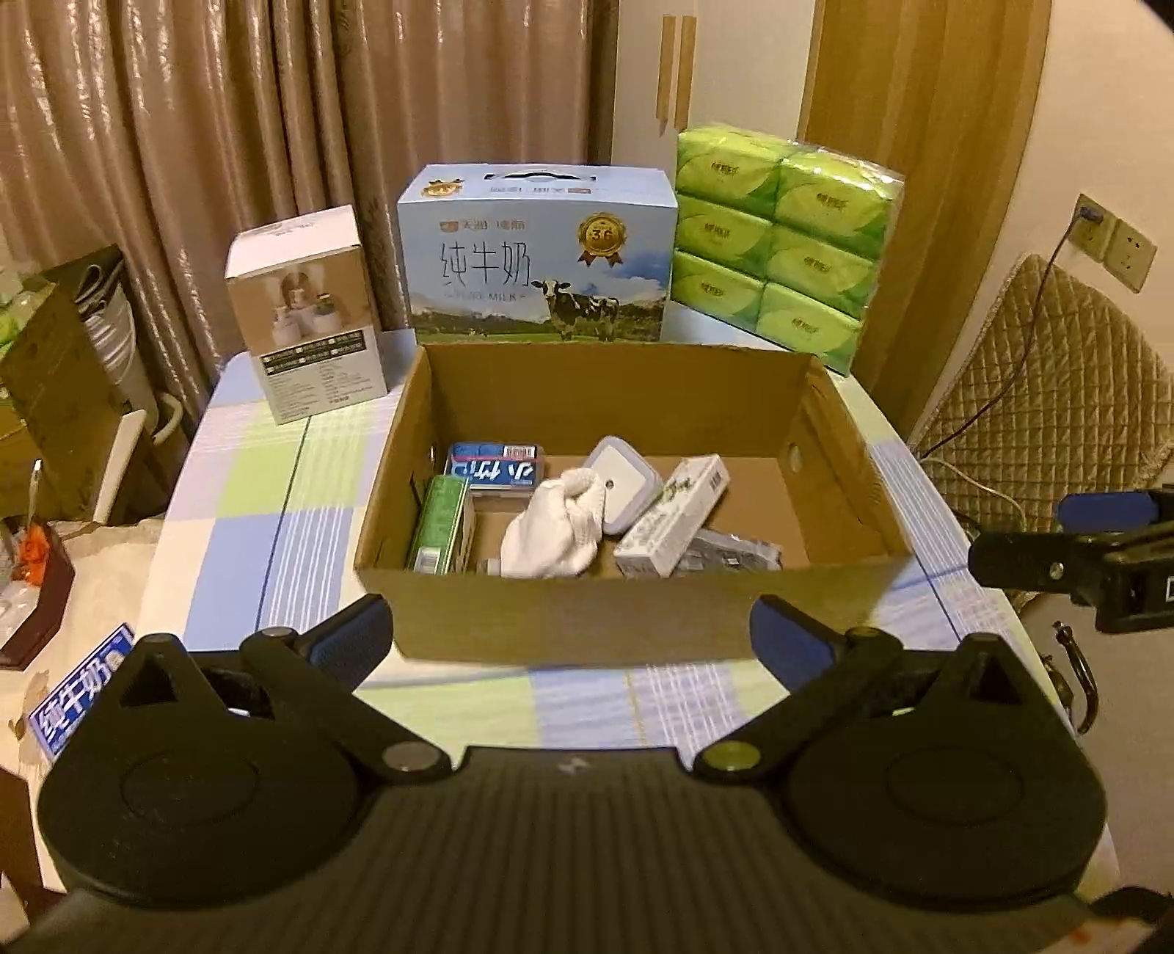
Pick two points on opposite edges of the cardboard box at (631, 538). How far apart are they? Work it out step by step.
Physical size ≈ 24.3 cm
Edge pixels: (631, 665), (633, 343)
Size in the image = √((633 - 631)² + (665 - 343)²) = 322 px
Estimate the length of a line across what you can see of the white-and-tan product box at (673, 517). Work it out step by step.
Physical size ≈ 4.2 cm
Edge pixels: (654, 503), (695, 534)
Size in the image = √((695 - 654)² + (534 - 503)²) = 51 px
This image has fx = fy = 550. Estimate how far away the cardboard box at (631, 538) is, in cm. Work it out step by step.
Depth = focal length · physical size / size in the image = 550 · 24.3 / 322 = 41.5 cm
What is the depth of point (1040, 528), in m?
0.647
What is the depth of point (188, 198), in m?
1.022
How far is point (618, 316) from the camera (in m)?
0.557
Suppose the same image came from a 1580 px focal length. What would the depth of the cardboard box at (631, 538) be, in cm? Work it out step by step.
Depth = focal length · physical size / size in the image = 1580 · 24.3 / 322 = 119.2 cm
